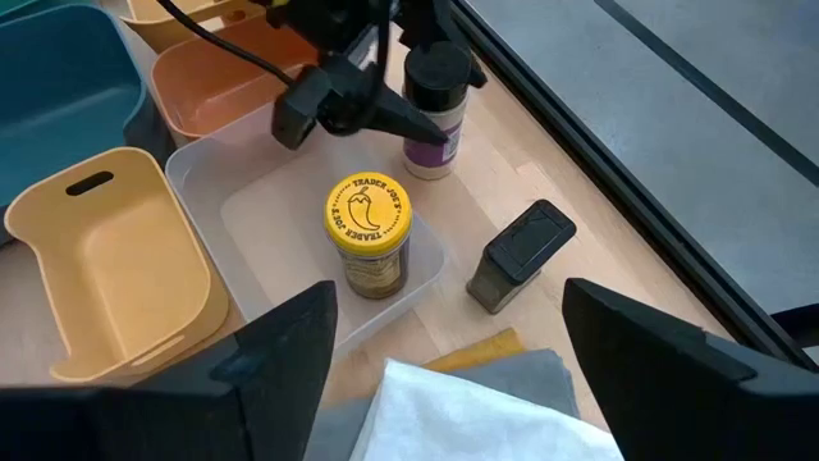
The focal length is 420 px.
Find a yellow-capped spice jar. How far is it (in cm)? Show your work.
Pixel: (367, 210)
Opposite edges: (328, 234), (408, 234)
Apparent span = 408 - 328 = 80 px
Physical span: about 4.4 cm
Depth = focal length * physical span / apparent span = 420 * 4.4 / 80 = 23.1 cm
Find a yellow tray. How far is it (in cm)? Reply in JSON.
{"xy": [135, 288], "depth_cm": 32.3}
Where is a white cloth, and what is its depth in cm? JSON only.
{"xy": [439, 418], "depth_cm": 26.5}
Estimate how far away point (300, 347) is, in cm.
8.0
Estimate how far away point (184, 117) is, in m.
0.371
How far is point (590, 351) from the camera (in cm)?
9.3
